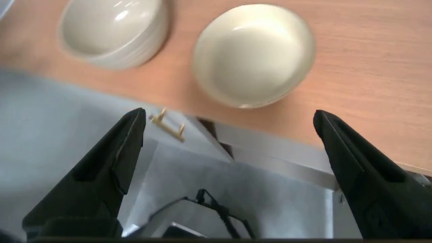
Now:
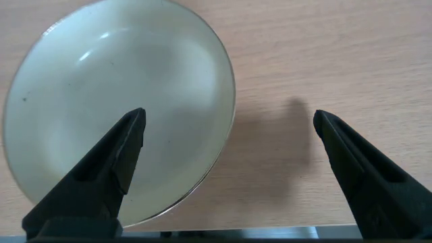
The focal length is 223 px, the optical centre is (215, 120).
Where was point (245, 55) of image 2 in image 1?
[322, 52]
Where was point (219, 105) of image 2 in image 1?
[297, 74]
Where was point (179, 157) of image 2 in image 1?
[266, 94]
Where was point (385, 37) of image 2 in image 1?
[420, 63]
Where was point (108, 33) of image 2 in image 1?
[247, 21]
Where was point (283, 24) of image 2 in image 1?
[353, 40]
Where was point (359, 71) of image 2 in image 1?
[392, 79]
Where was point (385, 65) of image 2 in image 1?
[412, 79]
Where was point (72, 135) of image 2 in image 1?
[211, 68]
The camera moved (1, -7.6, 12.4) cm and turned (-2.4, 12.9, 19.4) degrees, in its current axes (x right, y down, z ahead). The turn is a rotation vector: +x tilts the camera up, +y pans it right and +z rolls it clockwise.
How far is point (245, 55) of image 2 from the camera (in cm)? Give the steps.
In image 1: (322, 52)
Lens distortion: small
Corrected for the turn = (322, 52) rotated by (2.4, -12.9, -19.4) degrees = (240, 24)
Disparity in y = 24 - 55 = -31 px
Pixels from centre = 24 - 120 = -96 px
Depth = (focal length × move down - pixels from centre × move ahead) / disparity = (223 × (-7.6) - (-96) × 12.4) / (-31) = (-1694.8 - (-1190.4)) / (-31) = -504.4 / (-31) = 16.3 cm
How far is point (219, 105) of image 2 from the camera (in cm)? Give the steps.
In image 1: (297, 74)
Lens distortion: small
Corrected for the turn = (297, 74) rotated by (2.4, -12.9, -19.4) degrees = (225, 51)
Disparity in y = 51 - 105 = -54 px
Pixels from centre = 51 - 120 = -69 px
Depth = (focal length × move down - pixels from centre × move ahead) / disparity = (223 × (-7.6) - (-69) × 12.4) / (-54) = (-1694.8 - (-855.6)) / (-54) = -839.2 / (-54) = 15.5 cm
